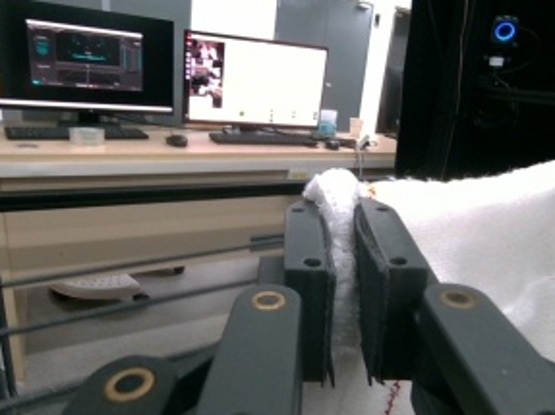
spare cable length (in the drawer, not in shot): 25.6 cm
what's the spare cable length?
25.6 cm
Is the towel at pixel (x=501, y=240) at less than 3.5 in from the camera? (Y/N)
N
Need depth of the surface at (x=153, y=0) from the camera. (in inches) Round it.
71
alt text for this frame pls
A dark two-jaw gripper pinches white fabric in front of a desk with computer equipment.
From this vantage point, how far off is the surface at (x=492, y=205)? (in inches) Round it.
5
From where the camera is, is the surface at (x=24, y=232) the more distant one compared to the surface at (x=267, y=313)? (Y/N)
Y
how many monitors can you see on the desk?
There are two monitors on the desk.
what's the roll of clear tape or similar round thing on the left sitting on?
on the desk
